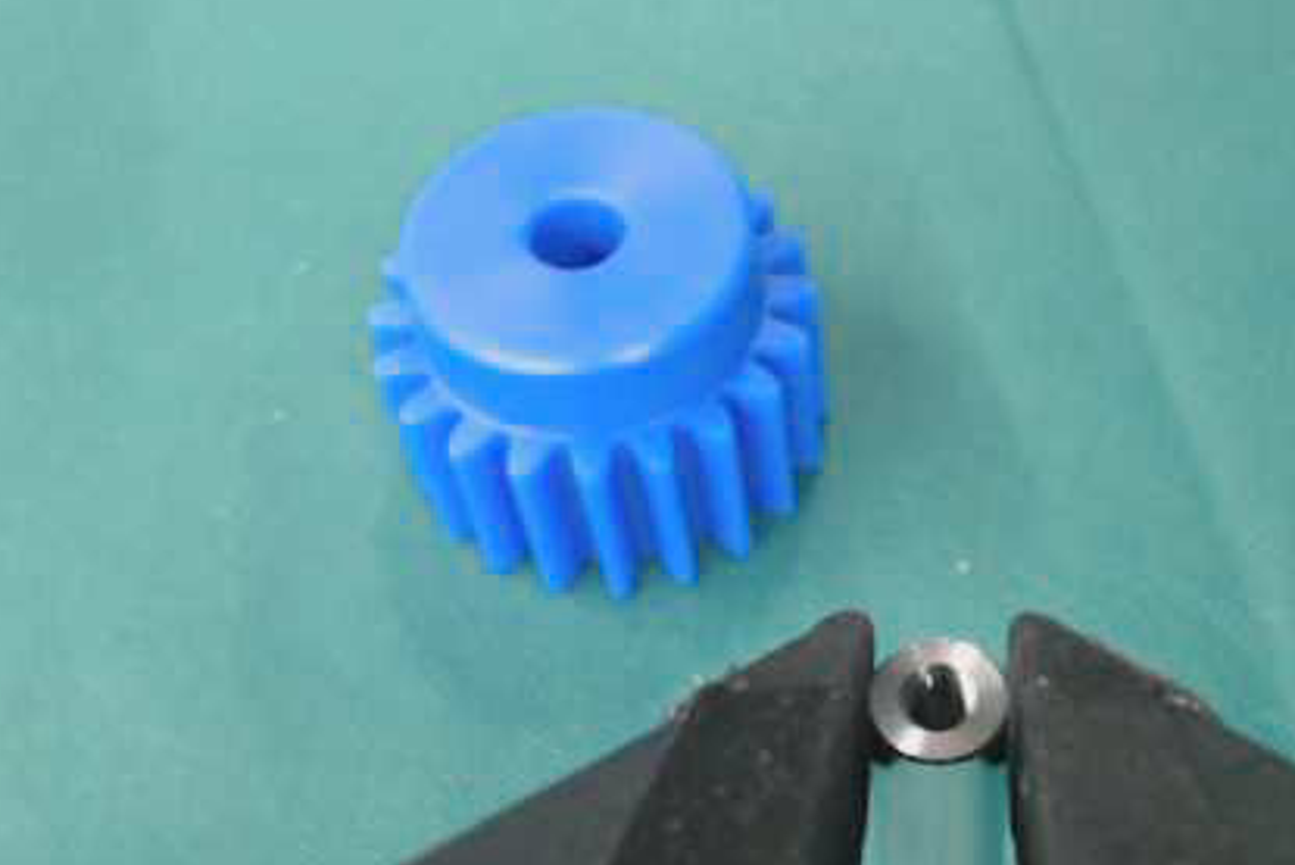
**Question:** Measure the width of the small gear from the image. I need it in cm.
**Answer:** 6.3

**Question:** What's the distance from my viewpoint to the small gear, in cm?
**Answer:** 27.0

